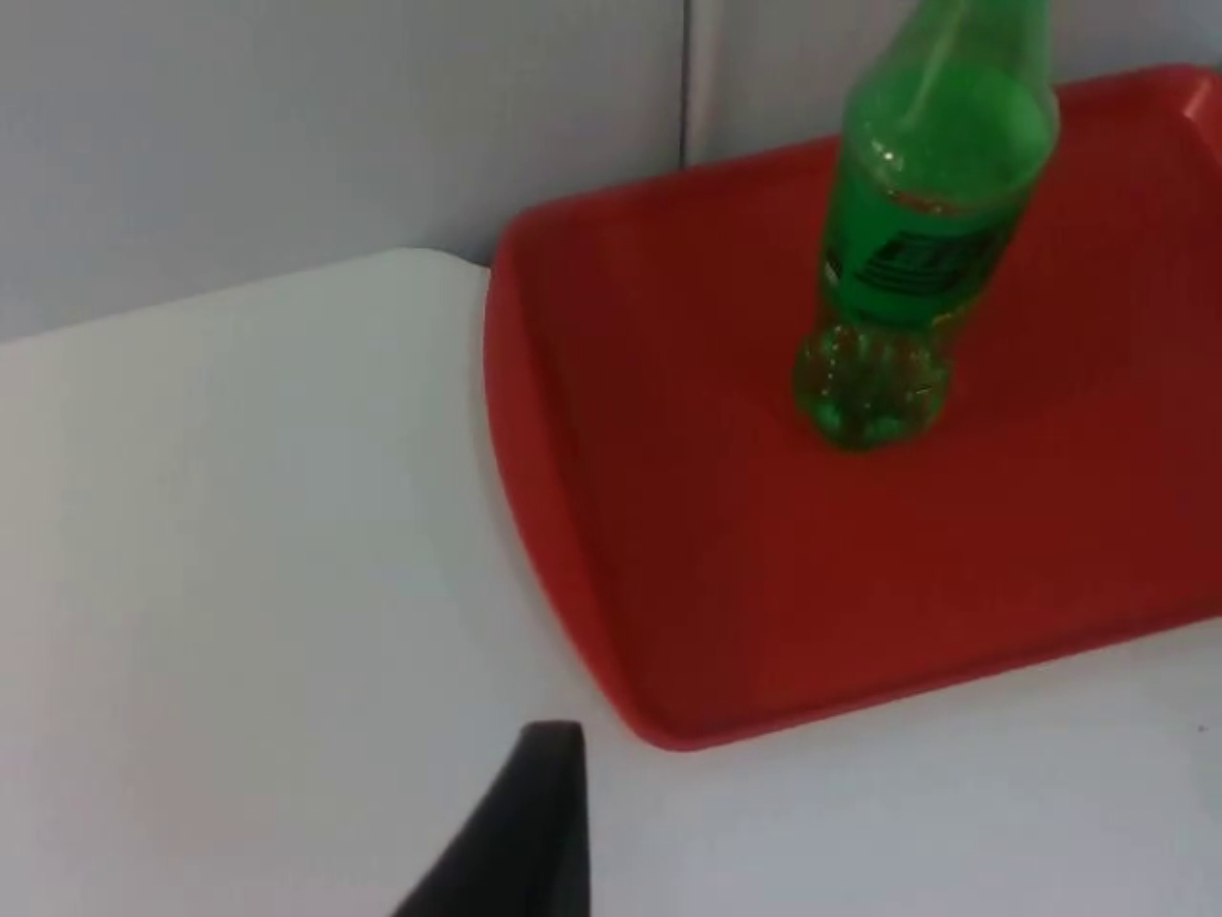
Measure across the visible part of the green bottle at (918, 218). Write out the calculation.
Real size ≈ 5.5 cm
Edge pixels: (831, 201), (1011, 237)
Apparent size = sqrt((1011 - 831)^2 + (237 - 201)^2) = 184 px
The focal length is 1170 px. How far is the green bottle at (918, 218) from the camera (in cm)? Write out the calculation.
Depth = focal length * real size / apparent size = 1170 * 5.5 / 184 = 35.0 cm
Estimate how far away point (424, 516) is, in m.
0.479
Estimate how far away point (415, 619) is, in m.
0.460
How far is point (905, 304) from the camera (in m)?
0.381
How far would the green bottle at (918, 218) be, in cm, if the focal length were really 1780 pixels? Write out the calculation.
Depth = focal length * real size / apparent size = 1780 * 5.5 / 184 = 53.2 cm
